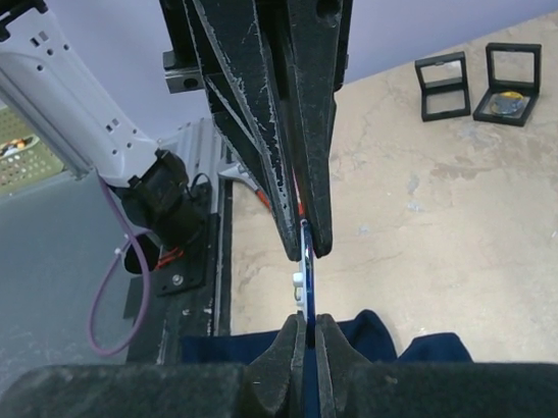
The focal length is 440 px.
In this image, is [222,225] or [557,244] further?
[222,225]

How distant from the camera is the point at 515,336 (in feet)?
1.297

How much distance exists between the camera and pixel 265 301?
21.14 inches

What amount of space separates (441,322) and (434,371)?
440 millimetres

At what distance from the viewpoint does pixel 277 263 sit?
569 millimetres

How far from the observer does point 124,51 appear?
2.522ft

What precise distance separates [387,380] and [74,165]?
0.940 m

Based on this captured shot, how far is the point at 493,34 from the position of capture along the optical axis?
718mm

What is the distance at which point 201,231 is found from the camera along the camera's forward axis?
64.8cm

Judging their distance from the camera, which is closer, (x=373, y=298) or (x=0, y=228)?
(x=373, y=298)

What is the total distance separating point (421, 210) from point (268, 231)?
20.7cm

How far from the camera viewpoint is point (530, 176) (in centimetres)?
50.4

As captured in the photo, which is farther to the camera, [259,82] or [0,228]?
[0,228]

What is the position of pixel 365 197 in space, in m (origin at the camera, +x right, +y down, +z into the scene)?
(0.117, -0.016, 0.587)

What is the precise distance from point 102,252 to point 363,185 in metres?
0.415

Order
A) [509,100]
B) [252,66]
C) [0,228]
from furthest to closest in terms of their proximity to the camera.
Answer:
[0,228] > [509,100] > [252,66]

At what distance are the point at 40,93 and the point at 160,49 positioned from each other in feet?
1.141

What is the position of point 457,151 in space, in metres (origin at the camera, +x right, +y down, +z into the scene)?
(0.240, -0.078, 0.577)

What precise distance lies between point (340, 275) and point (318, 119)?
1.307 ft

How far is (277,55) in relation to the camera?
0.462 ft

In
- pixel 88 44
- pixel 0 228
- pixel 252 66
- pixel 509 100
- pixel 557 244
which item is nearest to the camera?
pixel 252 66

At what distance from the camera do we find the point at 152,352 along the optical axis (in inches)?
21.40

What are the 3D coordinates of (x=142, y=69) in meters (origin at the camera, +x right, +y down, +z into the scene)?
(-0.237, -0.243, 0.792)
